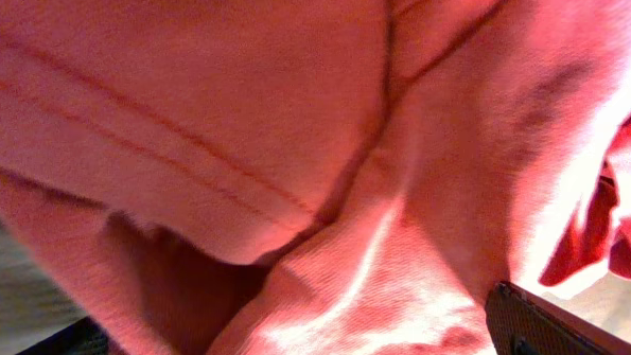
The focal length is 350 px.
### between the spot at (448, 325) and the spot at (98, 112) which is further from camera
spot at (448, 325)

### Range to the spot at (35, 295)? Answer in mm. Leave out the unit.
82

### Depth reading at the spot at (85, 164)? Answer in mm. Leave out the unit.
72

